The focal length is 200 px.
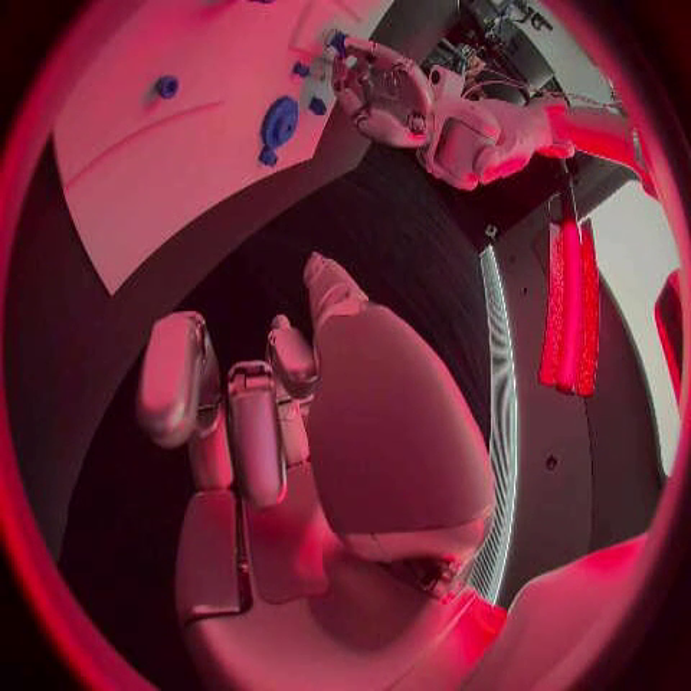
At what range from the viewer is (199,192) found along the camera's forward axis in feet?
0.523

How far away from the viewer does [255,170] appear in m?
0.225

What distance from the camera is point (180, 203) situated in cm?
14.4

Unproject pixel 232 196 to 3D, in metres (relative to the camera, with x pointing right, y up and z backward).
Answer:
(-0.155, 0.171, -0.222)

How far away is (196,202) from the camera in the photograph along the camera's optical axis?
0.542 ft

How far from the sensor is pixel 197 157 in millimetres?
126

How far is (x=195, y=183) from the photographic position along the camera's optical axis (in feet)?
0.476

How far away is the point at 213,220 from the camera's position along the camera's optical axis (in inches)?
8.64

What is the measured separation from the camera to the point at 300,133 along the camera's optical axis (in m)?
0.243

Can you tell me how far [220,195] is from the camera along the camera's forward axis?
196mm
